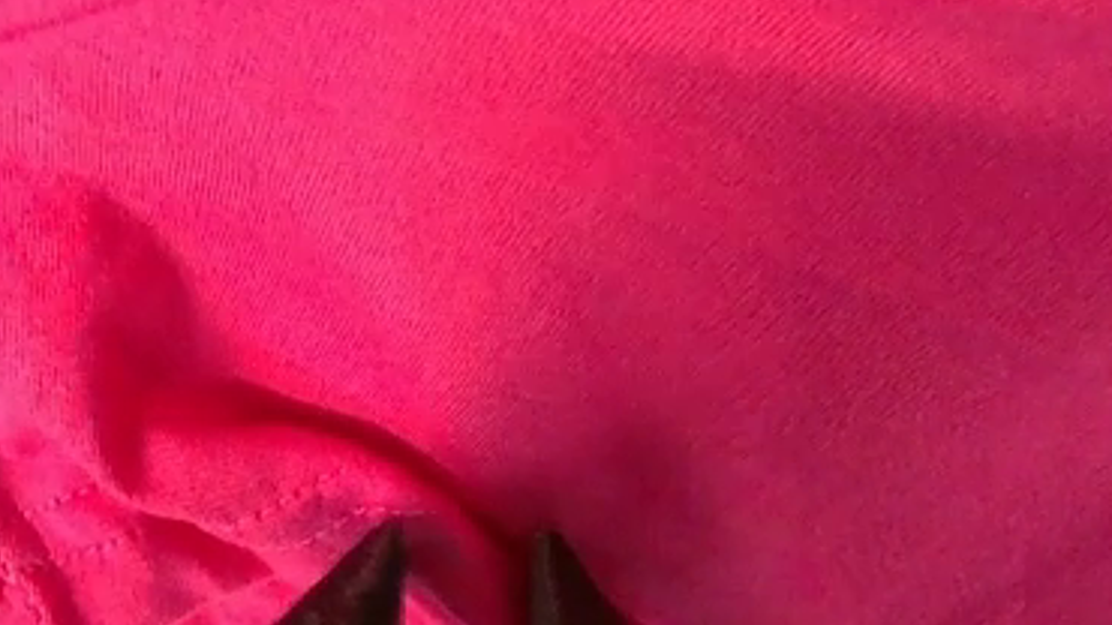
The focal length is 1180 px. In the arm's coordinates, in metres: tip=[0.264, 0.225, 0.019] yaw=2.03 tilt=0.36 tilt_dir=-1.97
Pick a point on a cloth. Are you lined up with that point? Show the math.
Cloth: at (827, 151)
Spot straight below the gripper: (464, 557)
Error right in the picture ≈ 0.036 m
Error up in the picture ≈ 0.057 m
Picture right, in the arm's axes = (cos(yaw), sin(yaw)) = (cos(2.03), sin(2.03)) = (-0.443, 0.896)
Picture up, in the arm's axes = (-sin(yaw), cos(yaw)) = (-0.896, -0.443)
Move = error right * picture right + error up * picture up = 0.036 * (-0.443, 0.896) + 0.057 * (-0.896, -0.443) = (-0.067, 0.007) m
Target = tip + move = (0.264, 0.225) + (-0.067, 0.007) = (0.197, 0.232) m
Distance to move = sqrt((-0.067)^2 + 0.007^2) = 0.067 m
Lined up (within 0.02 m)? 0.067 >= 0.02, so no
